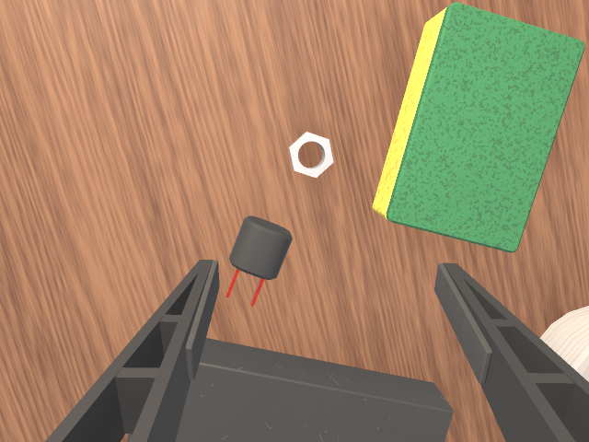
how far in front of the tool tip is the nut, along the approach
[millimetres] Return JSON. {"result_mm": 106}
how far in front of the tool tip is the sponge at (477,126), along the approach
[millimetres] Return JSON. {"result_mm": 90}
how far in front of the tool tip is the plug, along the approach
[millimetres] Return JSON. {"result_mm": 78}
how far in front of the tool tip is the surface at (538,164), along the approach
[millimetres] Return JSON. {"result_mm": 88}
how far in front of the tool tip is the surface at (115,20), along the approach
[millimetres] Return JSON. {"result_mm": 126}
how far in front of the tool tip is the surface at (113,17), along the approach
[millimetres] Return JSON. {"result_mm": 127}
